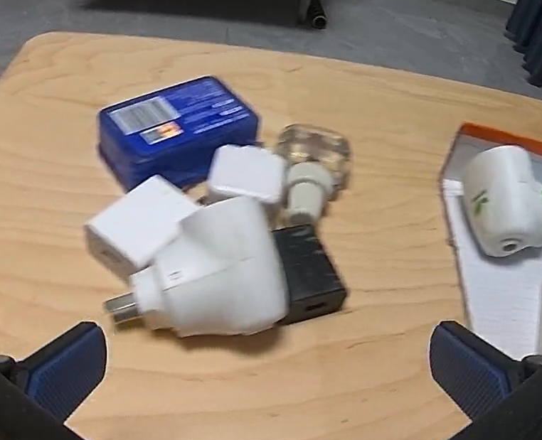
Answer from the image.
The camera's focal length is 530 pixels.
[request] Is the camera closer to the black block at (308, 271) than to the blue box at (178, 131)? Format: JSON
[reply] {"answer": true}
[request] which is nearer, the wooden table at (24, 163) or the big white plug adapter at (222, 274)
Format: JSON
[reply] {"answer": "big white plug adapter"}
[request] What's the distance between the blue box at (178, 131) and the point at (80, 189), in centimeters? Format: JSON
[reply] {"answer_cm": 6.9}
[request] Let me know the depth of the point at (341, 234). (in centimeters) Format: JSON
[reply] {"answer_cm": 31.1}
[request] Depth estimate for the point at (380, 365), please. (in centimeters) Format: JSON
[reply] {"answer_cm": 25.4}
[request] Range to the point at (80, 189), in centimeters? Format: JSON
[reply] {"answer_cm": 30.1}
